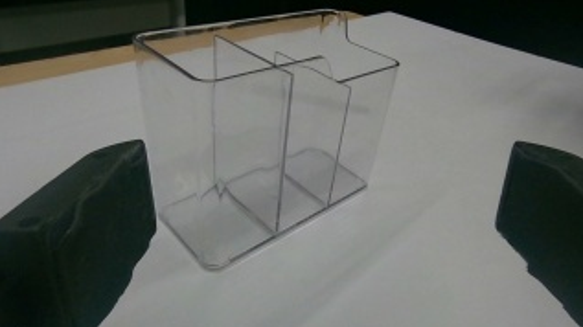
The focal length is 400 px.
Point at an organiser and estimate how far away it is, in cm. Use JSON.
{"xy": [265, 100], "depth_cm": 16.2}
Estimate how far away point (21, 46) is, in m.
1.443
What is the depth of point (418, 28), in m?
0.615
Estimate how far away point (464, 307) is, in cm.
19.8
